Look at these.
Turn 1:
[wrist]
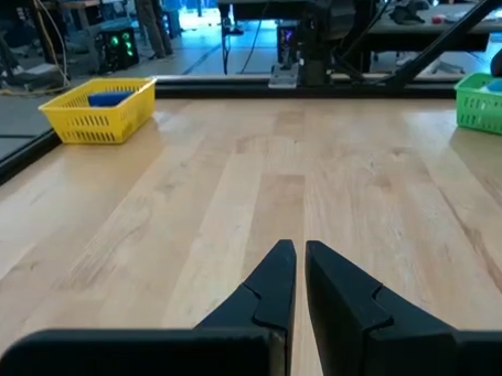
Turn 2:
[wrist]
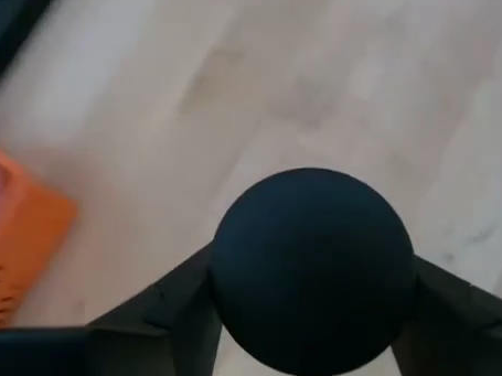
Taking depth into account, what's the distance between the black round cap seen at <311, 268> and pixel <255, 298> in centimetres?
~1.3 cm
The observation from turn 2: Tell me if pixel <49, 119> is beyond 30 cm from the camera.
No
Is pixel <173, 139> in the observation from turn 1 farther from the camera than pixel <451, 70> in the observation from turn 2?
Yes
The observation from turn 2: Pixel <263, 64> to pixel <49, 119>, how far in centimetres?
~13.1 cm
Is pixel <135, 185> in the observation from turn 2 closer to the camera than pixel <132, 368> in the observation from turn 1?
No
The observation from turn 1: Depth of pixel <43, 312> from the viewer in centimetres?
~25.6 cm
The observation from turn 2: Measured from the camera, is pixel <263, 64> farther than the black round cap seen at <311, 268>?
Yes
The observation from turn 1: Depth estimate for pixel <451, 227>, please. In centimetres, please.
~30.9 cm
